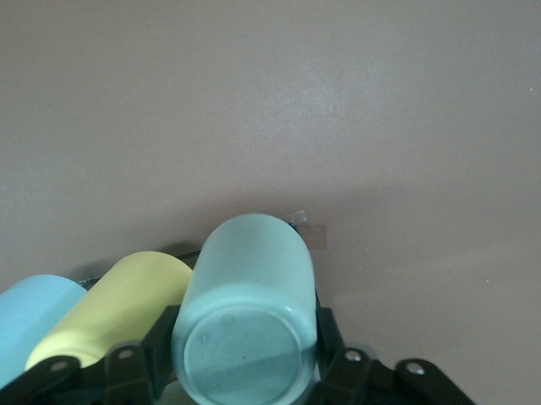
**Question:** Let me know whether point x=434, y=345 is farther from the camera than 20 inches. Answer yes or no.
**Answer:** no

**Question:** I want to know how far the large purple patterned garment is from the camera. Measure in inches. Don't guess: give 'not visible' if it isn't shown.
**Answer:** not visible

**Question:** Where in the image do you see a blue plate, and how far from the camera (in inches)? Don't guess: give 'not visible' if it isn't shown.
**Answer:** not visible

**Question:** please estimate depth for the mint cup
Measure in inches. Don't guess: give 'not visible' if it isn't shown.
**Answer:** about 4.6 inches

